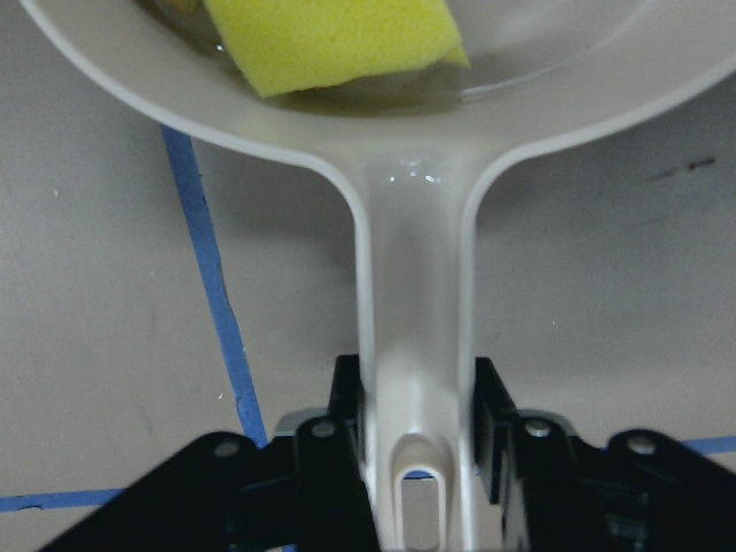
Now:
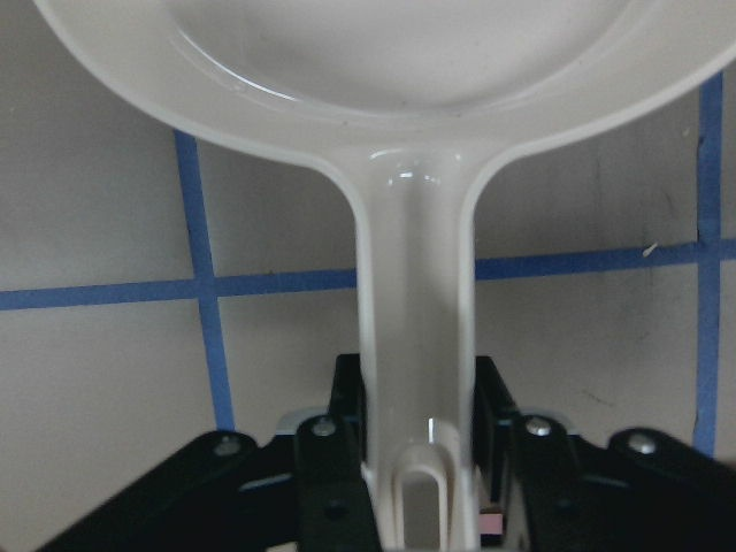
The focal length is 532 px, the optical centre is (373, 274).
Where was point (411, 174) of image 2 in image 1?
moved
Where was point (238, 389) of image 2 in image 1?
out of view
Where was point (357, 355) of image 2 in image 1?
on the gripper
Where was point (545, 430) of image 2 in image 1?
on the gripper
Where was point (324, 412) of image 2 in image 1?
on the gripper
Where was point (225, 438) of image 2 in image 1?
on the gripper
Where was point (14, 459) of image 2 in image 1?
out of view
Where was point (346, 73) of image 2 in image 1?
out of view
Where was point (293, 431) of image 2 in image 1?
on the gripper
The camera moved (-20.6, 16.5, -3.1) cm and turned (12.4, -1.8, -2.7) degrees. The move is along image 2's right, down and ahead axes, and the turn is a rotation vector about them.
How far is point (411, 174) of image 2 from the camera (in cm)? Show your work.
In image 1: it moved, so can't triangulate
Estimated depth ~ 14.7 cm
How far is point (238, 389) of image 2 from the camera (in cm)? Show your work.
In image 1: out of view, so can't triangulate
Estimated depth ~ 26.5 cm
